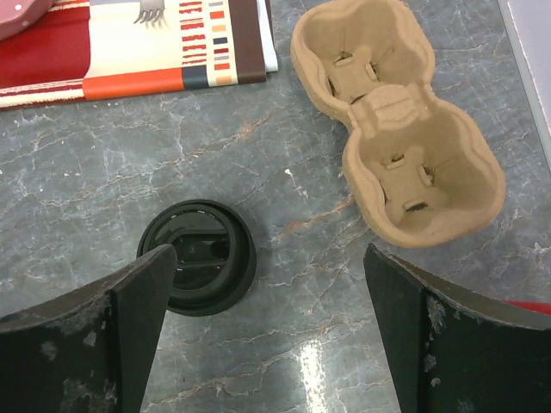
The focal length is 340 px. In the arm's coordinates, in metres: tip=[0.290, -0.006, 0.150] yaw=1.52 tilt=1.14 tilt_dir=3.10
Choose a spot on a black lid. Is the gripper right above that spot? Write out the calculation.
Black lid: pixel (207, 258)
Going straight down, the gripper lands at: (274, 276)
Offset right in the picture ≈ -0.049 m
Offset up in the picture ≈ 0.010 m
Picture right, in the arm's axes = (cos(yaw), sin(yaw)) = (cos(1.52), sin(1.52)) = (0.051, 0.999)
Picture up, in the arm's axes = (-sin(yaw), cos(yaw)) = (-0.999, 0.051)
Move = offset right × picture right + offset up × picture up = -0.049 × (0.051, 0.999) + 0.010 × (-0.999, 0.051) = (-0.012, -0.048) m
New position = tip + move = (0.290, -0.006) + (-0.012, -0.048) = (0.278, -0.054) m
Length of the move = √((-0.012)² + (-0.048)²) = 0.049 m
Lined up (within 0.02 m)? 0.049 ≥ 0.02, so no
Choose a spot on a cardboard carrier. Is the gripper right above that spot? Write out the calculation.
Cardboard carrier: pixel (396, 129)
Going straight down, the gripper lands at: (274, 276)
Offset right in the picture ≈ 0.095 m
Offset up in the picture ≈ 0.104 m
Picture right, in the arm's axes = (cos(yaw), sin(yaw)) = (cos(1.52), sin(1.52)) = (0.051, 0.999)
Picture up, in the arm's axes = (-sin(yaw), cos(yaw)) = (-0.999, 0.051)
Move = offset right × picture right + offset up × picture up = 0.095 × (0.051, 0.999) + 0.104 × (-0.999, 0.051) = (-0.099, 0.100) m
New position = tip + move = (0.290, -0.006) + (-0.099, 0.100) = (0.191, 0.094) m
Length of the move = √((-0.099)² + 0.100²) = 0.141 m
Lined up (within 0.02 m)? 0.141 ≥ 0.02, so no
